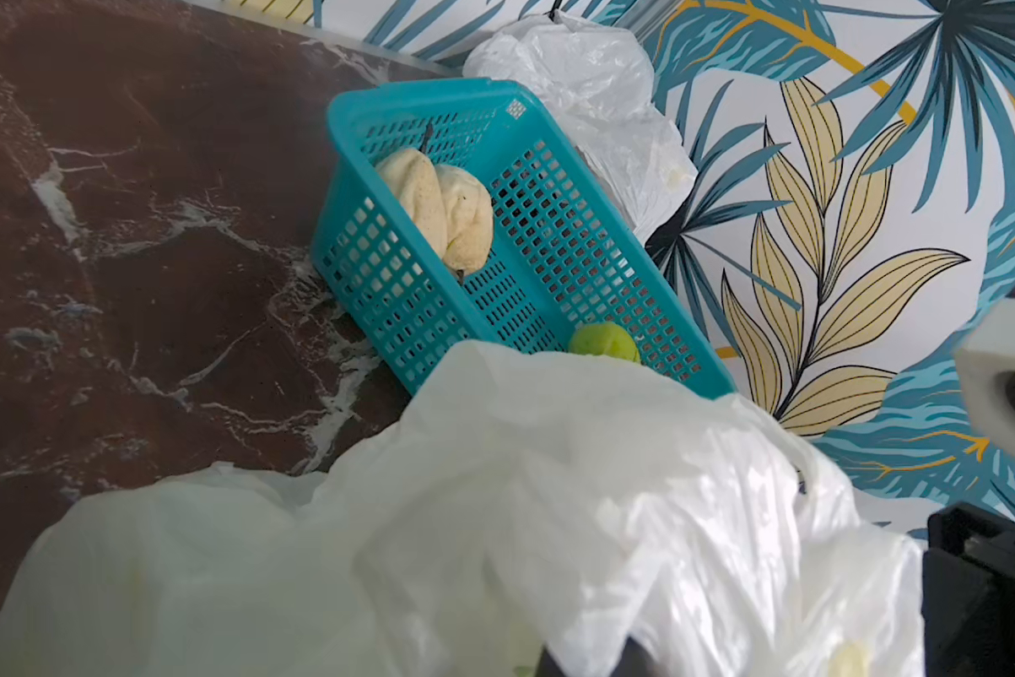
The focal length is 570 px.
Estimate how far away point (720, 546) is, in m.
0.086
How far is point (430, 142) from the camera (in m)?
0.419
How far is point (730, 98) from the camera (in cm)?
79.4
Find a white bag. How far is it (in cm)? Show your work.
Position in the image: (583, 63)
Opposite edges: (515, 23), (690, 188)
Size in the image = sqrt((690 - 515)^2 + (188 - 23)^2) = 241 px
Real size: about 28.2 cm
Distance from the camera = focal length * real size / size in the image = 570 * 28.2 / 241 = 66.7 cm
